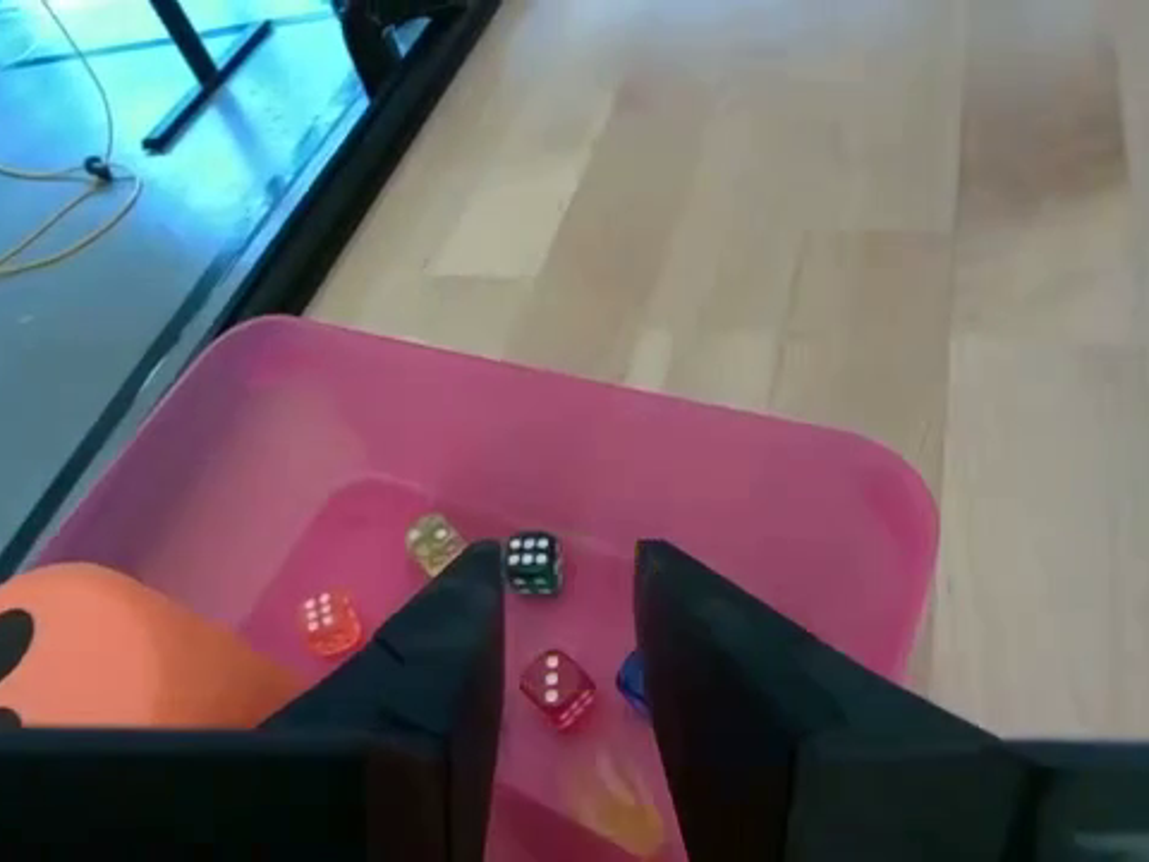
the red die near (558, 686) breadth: 1.9 centimeters
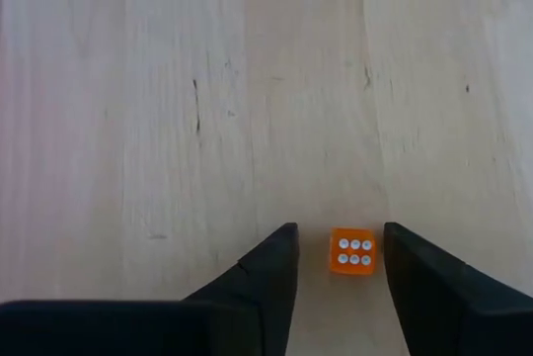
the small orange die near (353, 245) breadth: 1.5 centimeters
